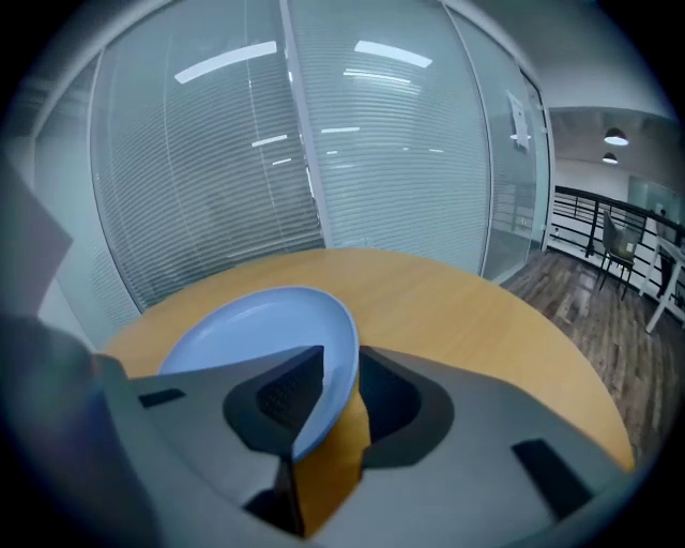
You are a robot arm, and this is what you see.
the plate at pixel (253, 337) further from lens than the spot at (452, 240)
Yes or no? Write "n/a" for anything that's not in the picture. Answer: no
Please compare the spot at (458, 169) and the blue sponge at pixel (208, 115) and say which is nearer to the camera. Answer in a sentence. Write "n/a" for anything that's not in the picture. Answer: n/a
